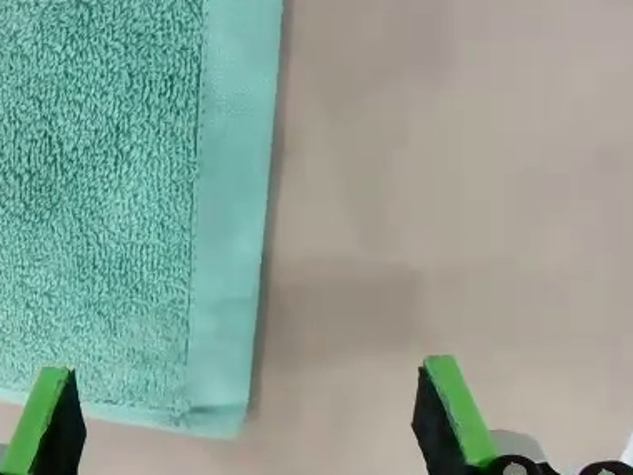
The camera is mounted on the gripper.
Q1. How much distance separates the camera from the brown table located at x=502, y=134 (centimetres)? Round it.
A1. 16 cm

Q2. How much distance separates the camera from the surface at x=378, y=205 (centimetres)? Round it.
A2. 16 cm

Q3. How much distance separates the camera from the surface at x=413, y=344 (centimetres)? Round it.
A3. 18 cm

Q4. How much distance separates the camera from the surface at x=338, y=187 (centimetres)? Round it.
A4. 16 cm

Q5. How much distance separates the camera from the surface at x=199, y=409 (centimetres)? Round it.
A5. 18 cm

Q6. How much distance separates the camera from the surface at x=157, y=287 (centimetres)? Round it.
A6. 17 cm

